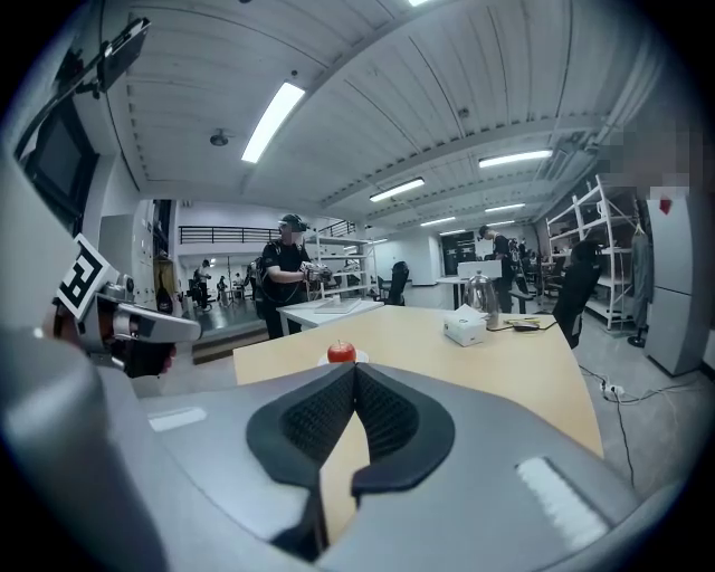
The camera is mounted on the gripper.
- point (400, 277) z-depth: 2.47 meters
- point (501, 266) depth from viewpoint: 1.89 meters
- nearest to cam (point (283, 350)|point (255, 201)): Point (283, 350)
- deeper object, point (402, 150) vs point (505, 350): Point (402, 150)
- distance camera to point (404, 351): 0.51 meters
